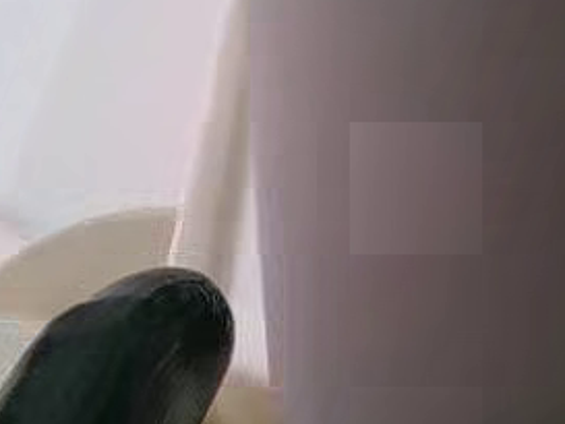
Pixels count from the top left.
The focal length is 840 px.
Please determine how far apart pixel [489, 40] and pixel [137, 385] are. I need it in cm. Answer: It comes to 4.3cm.
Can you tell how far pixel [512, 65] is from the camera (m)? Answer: Maybe 0.044m.
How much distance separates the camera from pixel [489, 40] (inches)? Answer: It's about 1.7in away.
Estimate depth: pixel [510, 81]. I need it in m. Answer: The camera is 0.045m from pixel [510, 81].
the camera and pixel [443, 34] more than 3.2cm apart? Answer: yes
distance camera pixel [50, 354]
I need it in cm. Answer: 7.1cm or so.
